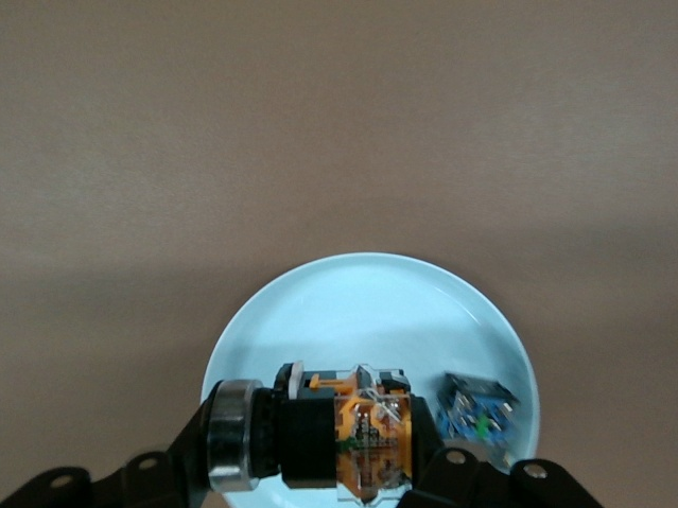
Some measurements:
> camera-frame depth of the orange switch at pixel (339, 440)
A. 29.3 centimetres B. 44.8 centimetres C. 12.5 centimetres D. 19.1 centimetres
C
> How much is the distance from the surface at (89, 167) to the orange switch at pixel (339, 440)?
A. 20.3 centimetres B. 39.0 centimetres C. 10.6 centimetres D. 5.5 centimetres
A
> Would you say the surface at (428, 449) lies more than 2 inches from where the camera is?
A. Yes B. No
A
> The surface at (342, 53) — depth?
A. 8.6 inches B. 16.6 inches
A
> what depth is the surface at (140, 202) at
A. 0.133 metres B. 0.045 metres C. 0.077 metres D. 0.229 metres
D
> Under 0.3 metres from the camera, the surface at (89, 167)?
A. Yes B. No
A
